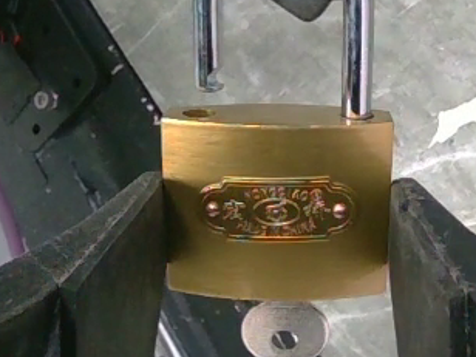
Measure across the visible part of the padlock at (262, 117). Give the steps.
Actual span ≈ 4.7 cm
Edge pixels: (161, 122), (388, 113)
Span in pixels = √((388 − 161)² + (122 − 113)²) = 227 px
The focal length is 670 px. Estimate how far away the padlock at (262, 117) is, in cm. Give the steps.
Depth = focal length × actual span / span in pixels = 670 × 4.7 / 227 = 13.9 cm
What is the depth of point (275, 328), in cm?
16.2
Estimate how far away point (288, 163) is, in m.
0.13
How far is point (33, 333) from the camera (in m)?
0.07
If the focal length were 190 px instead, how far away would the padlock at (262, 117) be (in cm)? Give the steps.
Depth = focal length × actual span / span in pixels = 190 × 4.7 / 227 = 3.9 cm
